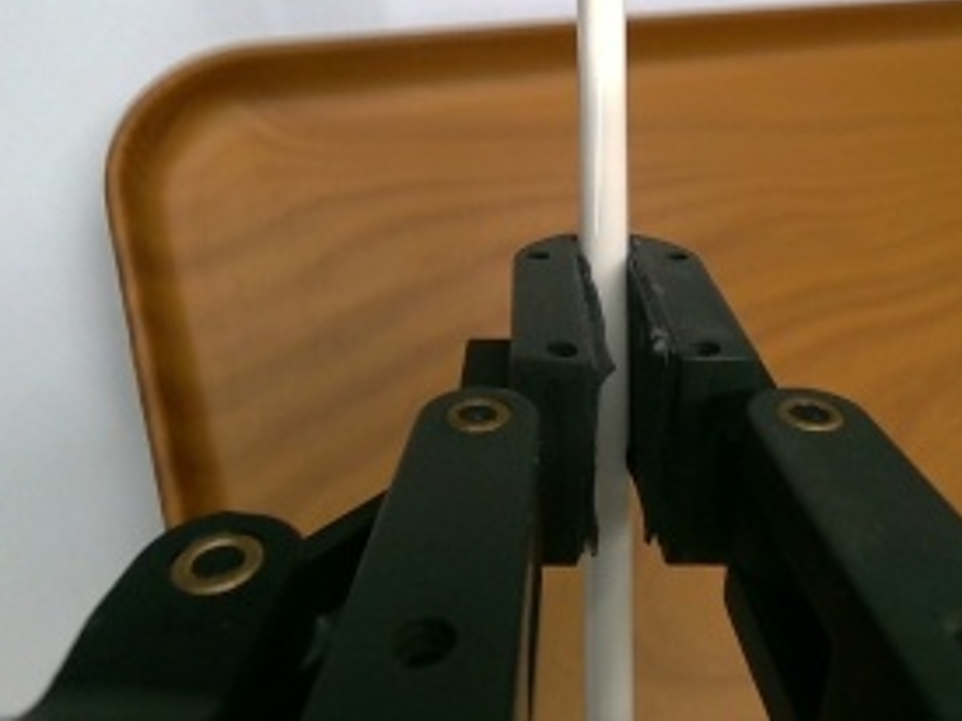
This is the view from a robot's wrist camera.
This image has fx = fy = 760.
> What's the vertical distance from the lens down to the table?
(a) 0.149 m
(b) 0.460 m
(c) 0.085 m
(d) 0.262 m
(a)
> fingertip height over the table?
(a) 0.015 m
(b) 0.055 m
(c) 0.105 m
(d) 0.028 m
(b)
